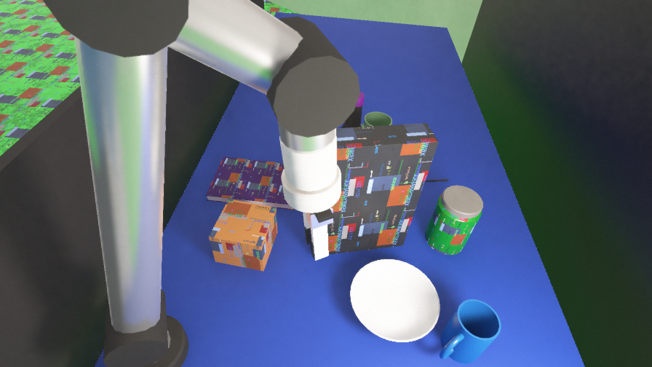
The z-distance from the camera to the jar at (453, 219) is 716 millimetres.
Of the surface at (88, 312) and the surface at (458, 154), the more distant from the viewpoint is the surface at (458, 154).
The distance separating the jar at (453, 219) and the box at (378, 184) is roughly 183 millimetres.
